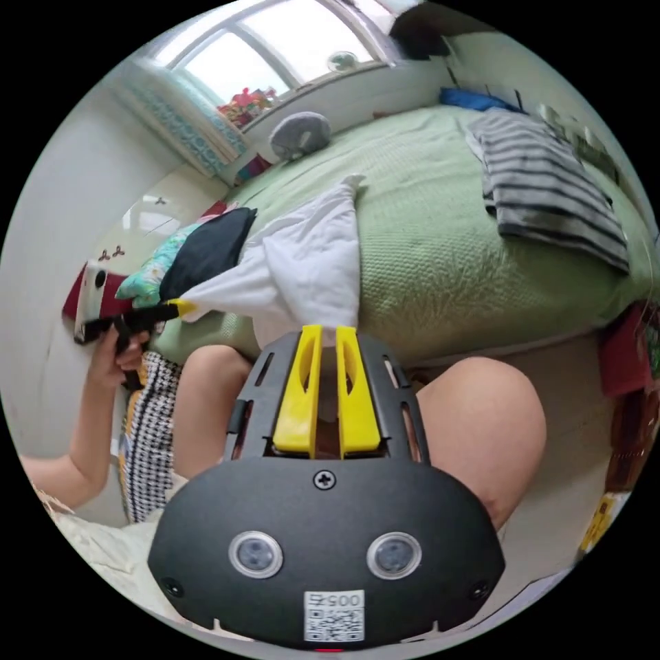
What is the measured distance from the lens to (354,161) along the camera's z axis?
16.17 inches

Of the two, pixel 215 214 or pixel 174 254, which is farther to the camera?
pixel 215 214

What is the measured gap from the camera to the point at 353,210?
279mm

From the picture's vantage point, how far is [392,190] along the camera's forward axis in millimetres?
268

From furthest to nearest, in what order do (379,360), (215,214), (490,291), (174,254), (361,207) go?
(215,214), (174,254), (361,207), (490,291), (379,360)

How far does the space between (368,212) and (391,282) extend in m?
0.150

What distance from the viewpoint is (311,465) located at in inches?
1.88

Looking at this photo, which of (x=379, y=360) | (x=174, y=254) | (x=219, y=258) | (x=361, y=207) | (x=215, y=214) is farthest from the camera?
(x=215, y=214)

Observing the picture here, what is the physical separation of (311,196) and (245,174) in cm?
136.0

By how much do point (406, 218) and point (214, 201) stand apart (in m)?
1.656

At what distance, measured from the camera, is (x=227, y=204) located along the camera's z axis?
3.405 feet

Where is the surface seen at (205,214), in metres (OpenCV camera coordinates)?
(-0.797, -0.751, 0.925)

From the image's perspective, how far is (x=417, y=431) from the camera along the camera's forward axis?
6.2 centimetres

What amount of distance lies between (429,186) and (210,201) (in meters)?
1.639

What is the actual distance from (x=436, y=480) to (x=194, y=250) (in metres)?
0.637

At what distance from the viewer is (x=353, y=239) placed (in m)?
0.250

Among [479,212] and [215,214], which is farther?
[215,214]

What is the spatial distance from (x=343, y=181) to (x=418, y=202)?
0.165 metres

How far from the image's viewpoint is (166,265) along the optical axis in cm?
56.2

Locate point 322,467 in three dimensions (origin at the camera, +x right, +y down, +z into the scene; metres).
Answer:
(-0.003, 0.039, 0.047)

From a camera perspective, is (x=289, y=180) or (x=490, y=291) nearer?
(x=490, y=291)

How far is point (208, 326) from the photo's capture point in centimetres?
41.3

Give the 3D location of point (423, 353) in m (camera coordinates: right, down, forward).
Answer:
(0.126, 0.026, 0.245)
